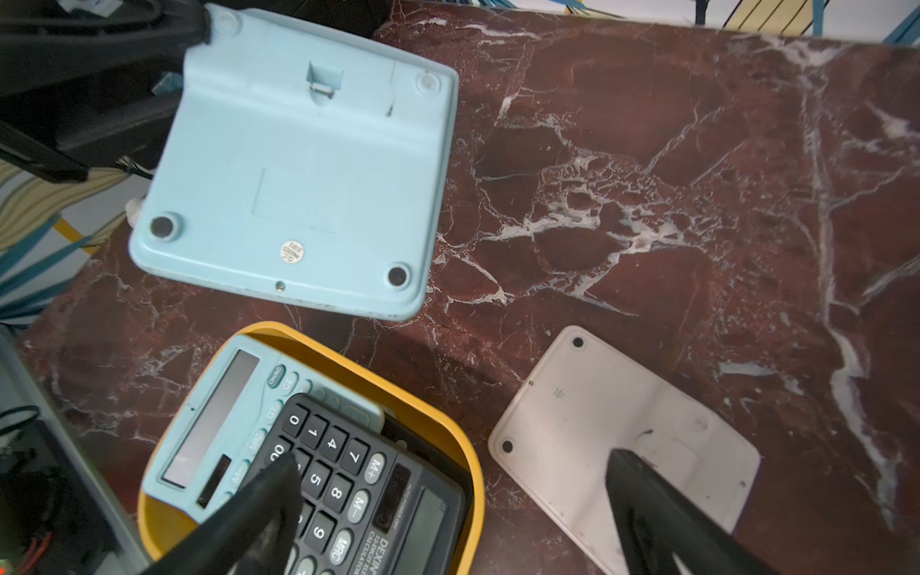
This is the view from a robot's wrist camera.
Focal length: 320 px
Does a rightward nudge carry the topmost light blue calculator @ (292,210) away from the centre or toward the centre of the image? toward the centre
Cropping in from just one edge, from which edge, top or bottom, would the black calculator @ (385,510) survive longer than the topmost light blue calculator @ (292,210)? top
